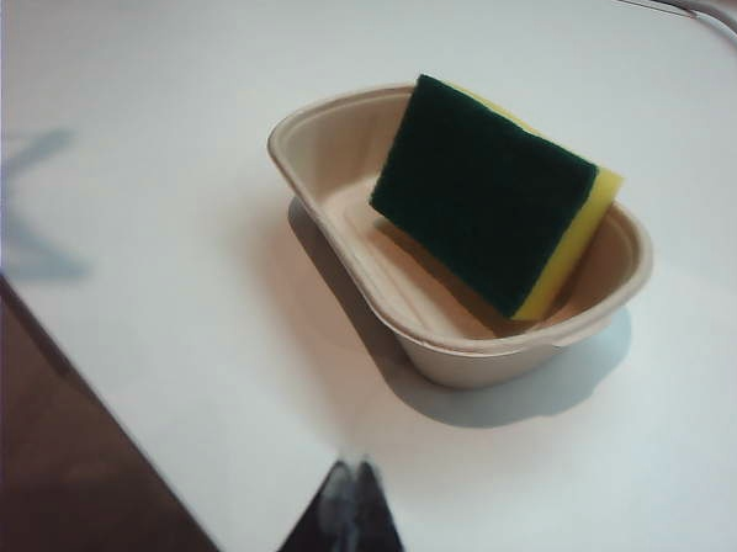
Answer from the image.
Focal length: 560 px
**Question:** Which side of the fingers is the sponge located at (487, 207) on, and how far over?
(A) 4.2 centimeters to the left
(B) 4.2 centimeters to the right
**Answer:** (B) 4.2 centimeters to the right

**Question:** How far to go forward till I'm level with the sponge located at (487, 207)?
(A) 10.7 centimeters
(B) 15.3 centimeters
**Answer:** (B) 15.3 centimeters

